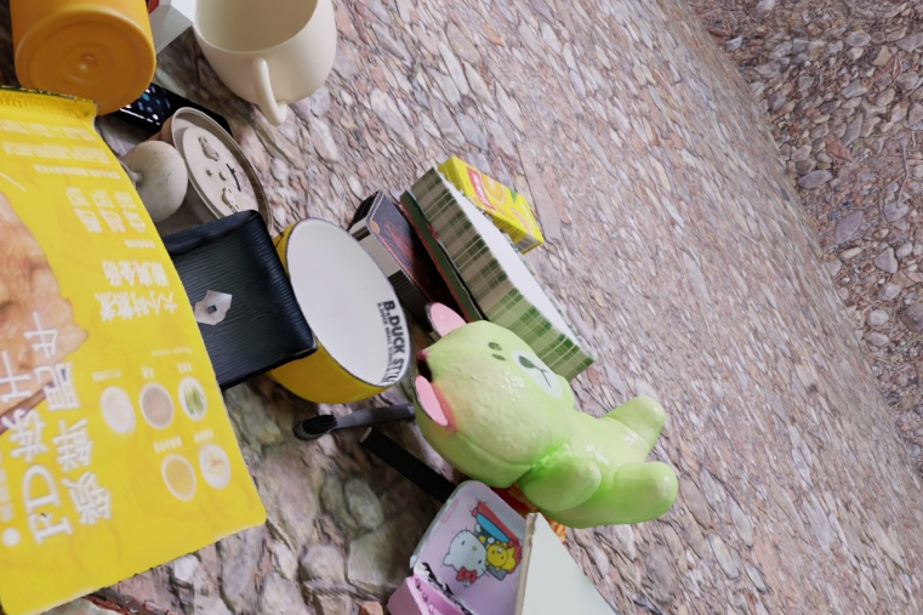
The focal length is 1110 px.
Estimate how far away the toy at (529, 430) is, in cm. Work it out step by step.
Opposite edges: (418, 369), (677, 494)
Real span parallel to the image plane ≈ 19.3 cm
Apparent span = √((677 − 418)² + (494 − 369)²) = 288 px
Depth = focal length × real span ÷ apparent span = 1110 × 19.3 ÷ 288 = 74.4 cm
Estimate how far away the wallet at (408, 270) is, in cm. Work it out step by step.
Opposite edges: (373, 192), (453, 309)
Real span parallel to the image plane ≈ 11.4 cm
Apparent span = √((453 − 373)² + (309 − 192)²) = 142 px
Depth = focal length × real span ÷ apparent span = 1110 × 11.4 ÷ 142 = 89.1 cm
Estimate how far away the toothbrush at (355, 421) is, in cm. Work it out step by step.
Opposite edges: (293, 432), (413, 408)
Real span parallel to the image plane ≈ 8.3 cm
Apparent span = √((413 − 293)² + (432 − 408)²) = 122 px
Depth = focal length × real span ÷ apparent span = 1110 × 8.3 ÷ 122 = 75.5 cm
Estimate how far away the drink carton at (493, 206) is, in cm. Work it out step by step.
Opposite edges: (451, 156), (542, 244)
Real span parallel to the image plane ≈ 11.8 cm
Apparent span = √((542 − 451)² + (244 − 156)²) = 127 px
Depth = focal length × real span ÷ apparent span = 1110 × 11.8 ÷ 127 = 103.1 cm
